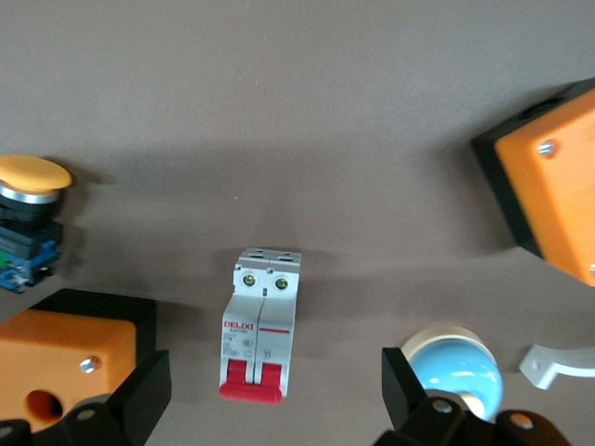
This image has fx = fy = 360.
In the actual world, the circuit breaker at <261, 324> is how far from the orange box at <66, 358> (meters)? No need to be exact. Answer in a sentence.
In the real scene, the circuit breaker at <261, 324> and the orange box at <66, 358> are separated by 0.11 m, point to point.

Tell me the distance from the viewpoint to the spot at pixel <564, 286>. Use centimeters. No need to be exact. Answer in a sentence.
In camera coordinates, the spot at pixel <564, 286> has a depth of 23 cm.

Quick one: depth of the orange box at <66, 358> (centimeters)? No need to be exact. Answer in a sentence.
Seen from the camera, the orange box at <66, 358> lies at a depth of 19 cm.

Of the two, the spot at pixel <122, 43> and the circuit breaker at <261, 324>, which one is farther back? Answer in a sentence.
Seen from the camera, of the spot at pixel <122, 43> and the circuit breaker at <261, 324> the further one is the spot at pixel <122, 43>.

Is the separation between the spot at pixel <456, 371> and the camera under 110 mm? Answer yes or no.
no

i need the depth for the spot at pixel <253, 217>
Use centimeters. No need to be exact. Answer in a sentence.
From the viewpoint of this photo, the spot at pixel <253, 217> is 23 cm away.

